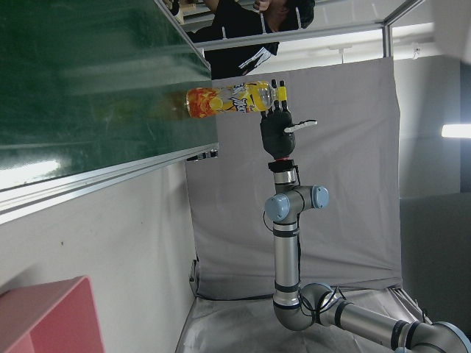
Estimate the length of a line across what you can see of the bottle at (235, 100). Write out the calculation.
True size: about 5.9 cm
Opposite edges: (234, 85), (237, 111)
Size in the image = sqrt((237 - 234)^2 + (111 - 85)^2) = 26 px
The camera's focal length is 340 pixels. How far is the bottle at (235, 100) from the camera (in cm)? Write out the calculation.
Depth = focal length * true size / size in the image = 340 * 5.9 / 26 = 77.2 cm
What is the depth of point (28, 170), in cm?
21.4
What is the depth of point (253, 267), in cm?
157.1
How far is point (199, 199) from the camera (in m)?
1.540
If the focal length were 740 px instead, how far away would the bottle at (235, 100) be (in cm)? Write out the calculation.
Depth = focal length * true size / size in the image = 740 * 5.9 / 26 = 167.9 cm
